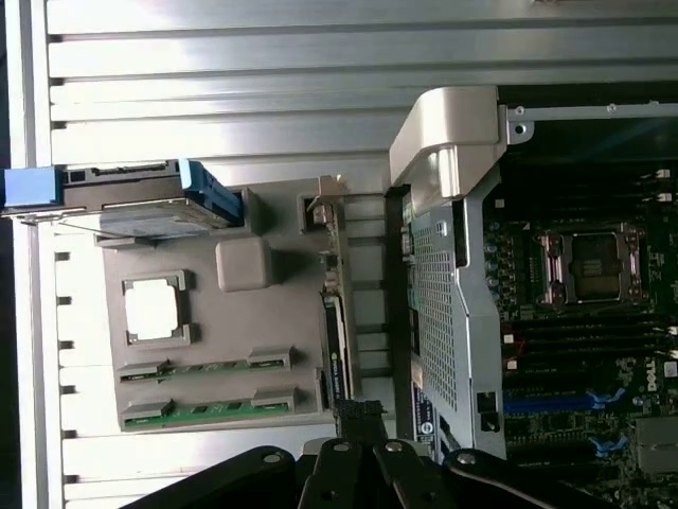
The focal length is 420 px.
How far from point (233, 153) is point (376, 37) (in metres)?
0.172

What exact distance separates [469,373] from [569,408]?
0.698 ft

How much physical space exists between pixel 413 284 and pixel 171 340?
21.0 centimetres

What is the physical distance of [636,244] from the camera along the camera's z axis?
365 mm

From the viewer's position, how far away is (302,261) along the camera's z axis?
0.370 meters

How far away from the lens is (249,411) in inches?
13.63

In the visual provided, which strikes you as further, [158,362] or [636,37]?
[636,37]

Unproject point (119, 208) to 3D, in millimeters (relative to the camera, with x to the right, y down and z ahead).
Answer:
(-120, -28, 227)

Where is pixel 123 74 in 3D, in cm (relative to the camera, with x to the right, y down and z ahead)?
(-19.8, -17.0, 38.0)

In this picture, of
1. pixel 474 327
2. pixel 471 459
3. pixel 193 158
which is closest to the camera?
pixel 471 459

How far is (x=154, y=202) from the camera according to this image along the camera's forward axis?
0.223 m

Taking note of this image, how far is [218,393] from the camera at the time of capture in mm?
365

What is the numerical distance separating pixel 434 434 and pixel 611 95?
0.933 feet

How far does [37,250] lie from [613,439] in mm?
545

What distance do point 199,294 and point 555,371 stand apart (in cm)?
32.1

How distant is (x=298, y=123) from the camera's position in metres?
0.385

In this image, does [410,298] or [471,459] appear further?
[410,298]

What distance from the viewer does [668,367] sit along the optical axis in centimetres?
36.9

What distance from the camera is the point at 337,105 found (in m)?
0.387

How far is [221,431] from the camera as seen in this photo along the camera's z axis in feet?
1.224

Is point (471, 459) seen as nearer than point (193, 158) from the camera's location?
Yes

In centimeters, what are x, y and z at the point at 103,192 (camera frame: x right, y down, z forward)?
(-12.5, -3.6, 22.1)

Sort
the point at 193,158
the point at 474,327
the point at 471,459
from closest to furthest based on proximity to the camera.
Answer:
the point at 471,459 < the point at 474,327 < the point at 193,158
